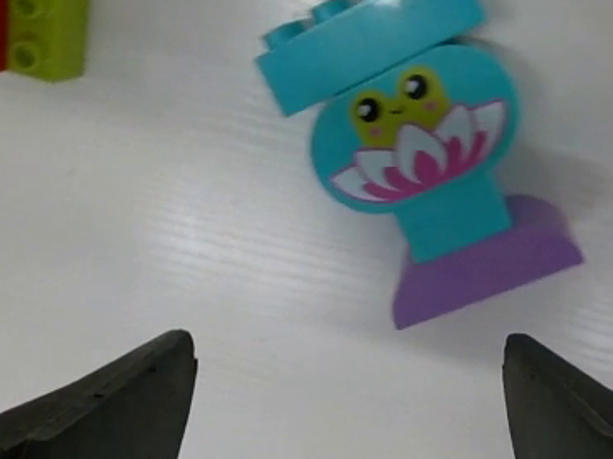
Which side should I shove the cyan frog brick at column 399, row 123 from, right or left, so it slides out of the frame across the more distant side edge?
1: right
2: left
-> 1: right
What sign is the cyan frog brick at column 399, row 123's horizontal offset from centre if rightward counts as positive, negative or positive?
1: negative
2: positive
-> 2: positive
